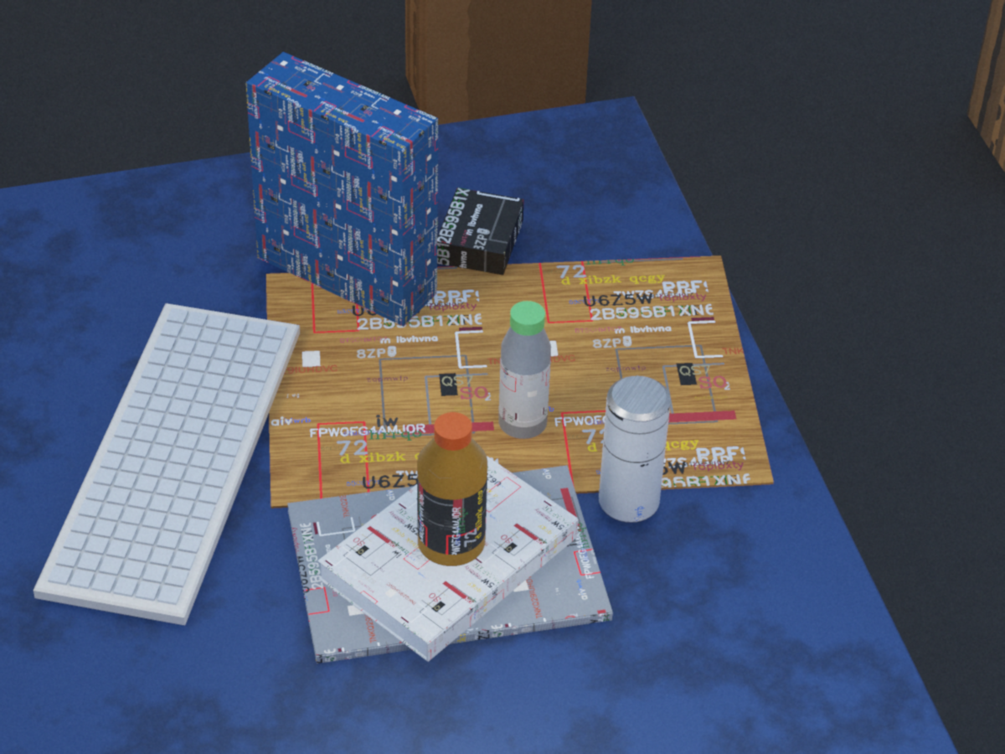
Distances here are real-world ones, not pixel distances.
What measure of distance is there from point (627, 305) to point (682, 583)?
1.126 feet

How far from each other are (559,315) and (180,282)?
36.4cm

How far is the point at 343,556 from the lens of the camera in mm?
1891

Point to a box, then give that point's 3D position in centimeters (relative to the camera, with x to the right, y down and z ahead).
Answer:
(344, 187), at (-14.3, -17.2, 206.1)

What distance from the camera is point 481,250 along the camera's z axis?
217.5cm

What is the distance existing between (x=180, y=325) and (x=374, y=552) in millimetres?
345

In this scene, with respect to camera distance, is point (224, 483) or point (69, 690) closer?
point (69, 690)

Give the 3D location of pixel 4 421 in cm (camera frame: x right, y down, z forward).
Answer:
(-44.7, 4.0, 204.1)

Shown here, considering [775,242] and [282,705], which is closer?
[282,705]

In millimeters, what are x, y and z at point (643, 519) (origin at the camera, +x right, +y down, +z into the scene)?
(122, 124, 1967)

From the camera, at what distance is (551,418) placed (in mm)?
2057

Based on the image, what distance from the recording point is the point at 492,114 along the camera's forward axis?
3813 millimetres

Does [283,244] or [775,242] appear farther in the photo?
[775,242]

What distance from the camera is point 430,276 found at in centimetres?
214.2

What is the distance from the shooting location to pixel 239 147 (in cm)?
376.3

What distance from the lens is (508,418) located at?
2.03 meters

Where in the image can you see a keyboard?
[169,466]

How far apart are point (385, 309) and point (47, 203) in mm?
377

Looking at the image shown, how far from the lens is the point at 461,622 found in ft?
6.09
